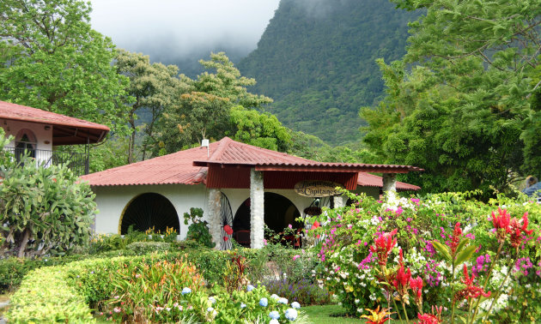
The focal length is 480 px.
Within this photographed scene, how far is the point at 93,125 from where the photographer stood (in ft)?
58.5

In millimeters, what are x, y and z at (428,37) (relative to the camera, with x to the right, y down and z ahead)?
(6152, -4851, 18828)

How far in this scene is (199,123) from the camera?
3306 cm

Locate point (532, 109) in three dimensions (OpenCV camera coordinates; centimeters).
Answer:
(950, -191, 1756)

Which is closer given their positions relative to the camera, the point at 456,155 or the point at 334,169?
the point at 334,169

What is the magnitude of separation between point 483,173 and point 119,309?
20003 mm

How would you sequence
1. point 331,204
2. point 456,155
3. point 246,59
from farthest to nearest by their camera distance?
point 246,59 → point 456,155 → point 331,204

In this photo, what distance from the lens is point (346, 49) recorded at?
64.1m

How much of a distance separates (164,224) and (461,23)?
12.6 m

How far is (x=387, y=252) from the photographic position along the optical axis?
4.04 meters

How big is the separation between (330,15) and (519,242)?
3012 inches

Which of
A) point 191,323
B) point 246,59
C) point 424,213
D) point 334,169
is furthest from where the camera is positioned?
point 246,59

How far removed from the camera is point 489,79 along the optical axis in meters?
16.6

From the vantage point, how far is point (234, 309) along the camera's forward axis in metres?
5.50

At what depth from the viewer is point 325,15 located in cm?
7725

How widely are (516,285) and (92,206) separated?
9.34 meters

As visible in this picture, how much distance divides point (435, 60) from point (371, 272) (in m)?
15.4

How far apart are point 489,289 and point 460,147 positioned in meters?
18.1

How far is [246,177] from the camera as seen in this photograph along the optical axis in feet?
53.9

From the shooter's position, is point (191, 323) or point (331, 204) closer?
point (191, 323)

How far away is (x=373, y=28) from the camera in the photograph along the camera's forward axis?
6488 centimetres

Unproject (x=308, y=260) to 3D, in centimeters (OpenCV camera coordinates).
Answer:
(81, 208, 1028)

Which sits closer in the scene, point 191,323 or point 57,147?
point 191,323
